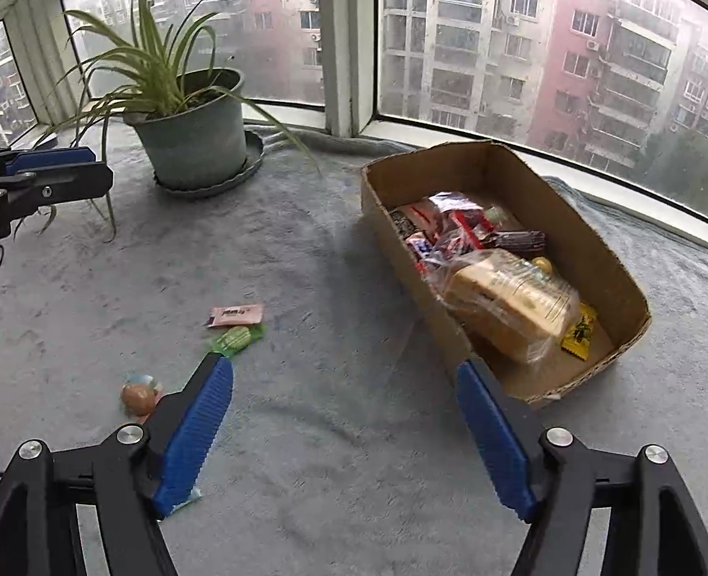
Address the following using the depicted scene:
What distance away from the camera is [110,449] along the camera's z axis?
0.06 meters

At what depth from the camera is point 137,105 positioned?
326mm

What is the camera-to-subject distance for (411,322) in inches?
11.91

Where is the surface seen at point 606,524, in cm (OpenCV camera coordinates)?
(18.8, 17.9, 18.6)

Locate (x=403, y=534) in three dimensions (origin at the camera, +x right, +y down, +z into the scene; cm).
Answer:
(3.3, 16.0, 20.2)

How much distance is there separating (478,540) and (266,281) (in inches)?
10.81

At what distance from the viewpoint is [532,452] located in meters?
0.07

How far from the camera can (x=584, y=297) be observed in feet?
0.99

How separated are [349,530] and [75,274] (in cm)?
37.9

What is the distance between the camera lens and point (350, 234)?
0.36 meters

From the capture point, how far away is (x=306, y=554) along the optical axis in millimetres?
193

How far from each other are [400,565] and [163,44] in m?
0.51

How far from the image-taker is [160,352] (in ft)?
0.93

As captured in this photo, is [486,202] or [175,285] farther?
[486,202]

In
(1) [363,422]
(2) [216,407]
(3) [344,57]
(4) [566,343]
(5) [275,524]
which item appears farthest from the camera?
(3) [344,57]

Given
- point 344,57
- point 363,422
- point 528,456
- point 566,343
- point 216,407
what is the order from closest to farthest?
point 528,456 < point 216,407 < point 363,422 < point 566,343 < point 344,57

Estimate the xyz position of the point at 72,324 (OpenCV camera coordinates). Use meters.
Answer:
(-0.283, 0.042, 0.296)

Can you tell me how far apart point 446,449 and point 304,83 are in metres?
0.49

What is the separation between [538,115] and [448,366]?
338 millimetres

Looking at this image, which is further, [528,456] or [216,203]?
[216,203]

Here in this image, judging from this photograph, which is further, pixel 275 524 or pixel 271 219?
pixel 271 219

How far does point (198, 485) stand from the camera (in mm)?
218

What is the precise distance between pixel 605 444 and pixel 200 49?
28.00 inches
